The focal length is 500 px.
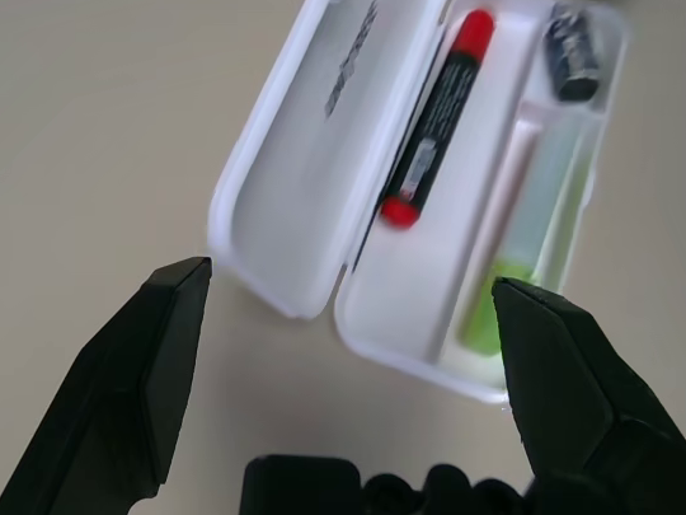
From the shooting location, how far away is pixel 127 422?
74 millimetres

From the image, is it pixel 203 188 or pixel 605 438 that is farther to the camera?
pixel 203 188

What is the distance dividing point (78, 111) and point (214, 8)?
98 millimetres

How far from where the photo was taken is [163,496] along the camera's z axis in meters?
0.200

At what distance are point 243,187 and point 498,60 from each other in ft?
0.568

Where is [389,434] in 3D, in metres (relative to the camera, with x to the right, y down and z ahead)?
(0.018, 0.071, 0.200)

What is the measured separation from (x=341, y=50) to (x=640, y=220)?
5.83 inches

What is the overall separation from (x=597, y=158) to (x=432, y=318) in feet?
0.357

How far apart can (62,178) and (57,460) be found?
0.239 metres

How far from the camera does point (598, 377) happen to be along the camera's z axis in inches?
3.26

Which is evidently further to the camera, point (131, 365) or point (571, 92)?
point (571, 92)

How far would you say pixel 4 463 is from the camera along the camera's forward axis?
0.212m

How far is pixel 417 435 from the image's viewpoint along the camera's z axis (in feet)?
0.653

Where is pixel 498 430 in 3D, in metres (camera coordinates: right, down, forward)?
(0.061, 0.068, 0.197)

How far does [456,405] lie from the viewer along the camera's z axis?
0.662ft

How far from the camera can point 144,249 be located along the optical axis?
0.790 feet

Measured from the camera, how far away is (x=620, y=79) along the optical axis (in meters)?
0.249

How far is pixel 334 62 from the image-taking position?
185 millimetres

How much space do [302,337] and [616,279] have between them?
0.443ft

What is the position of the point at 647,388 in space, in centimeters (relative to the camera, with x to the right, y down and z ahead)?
(4.9, 2.1, 8.2)

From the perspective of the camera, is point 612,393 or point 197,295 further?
point 197,295

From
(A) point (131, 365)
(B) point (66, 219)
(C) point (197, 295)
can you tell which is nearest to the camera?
(A) point (131, 365)

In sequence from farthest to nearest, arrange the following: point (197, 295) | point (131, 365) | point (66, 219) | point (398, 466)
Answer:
point (66, 219) > point (398, 466) > point (197, 295) > point (131, 365)
